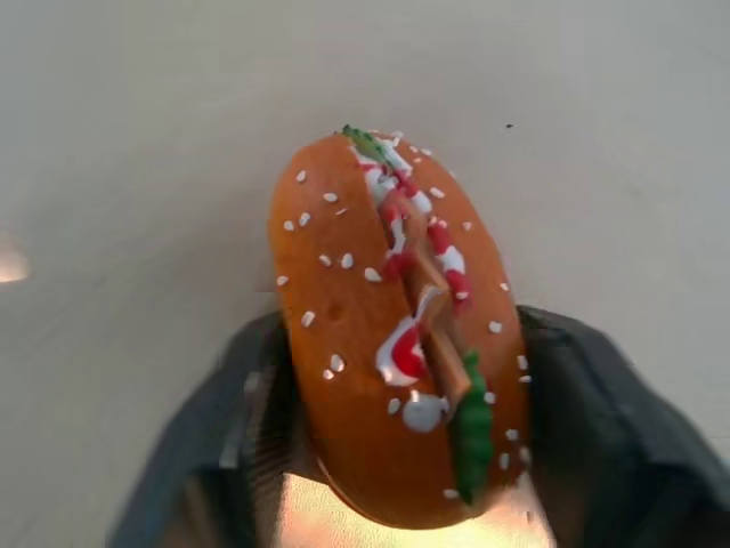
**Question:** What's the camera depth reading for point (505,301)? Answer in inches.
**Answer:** Close to 3.2 inches.

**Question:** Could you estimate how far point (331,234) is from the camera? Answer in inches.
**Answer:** Roughly 3.1 inches.

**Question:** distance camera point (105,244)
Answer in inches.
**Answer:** It's about 4.3 inches away.

